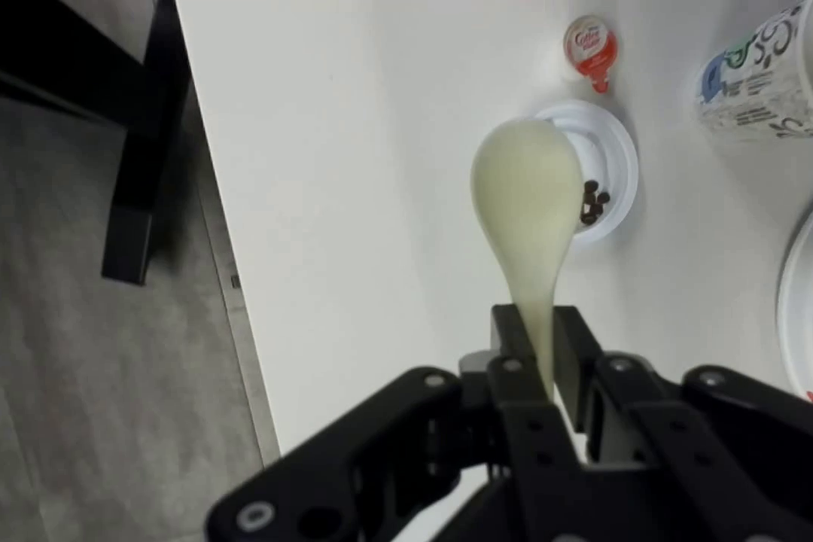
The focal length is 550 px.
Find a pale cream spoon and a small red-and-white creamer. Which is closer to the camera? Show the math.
Pale cream spoon: pixel (526, 172), depth ~ 17.3 cm
Small red-and-white creamer: pixel (589, 44), depth ~ 33.6 cm
Comparison: 17.3 < 33.6
Answer: pale cream spoon
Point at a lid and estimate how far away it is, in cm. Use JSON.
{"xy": [627, 178], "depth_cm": 37.6}
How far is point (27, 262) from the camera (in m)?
1.104
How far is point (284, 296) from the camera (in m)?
0.352
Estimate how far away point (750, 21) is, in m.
0.379
